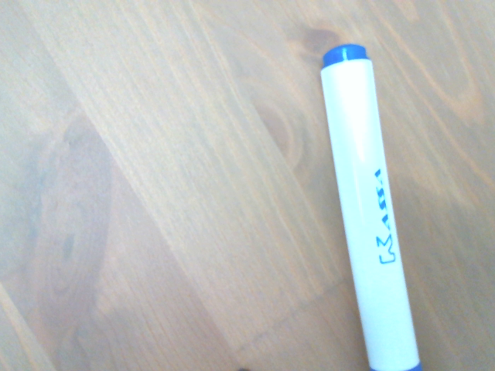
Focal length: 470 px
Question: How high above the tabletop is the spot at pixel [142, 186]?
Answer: 0 millimeters

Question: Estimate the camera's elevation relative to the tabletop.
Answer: 144 millimeters

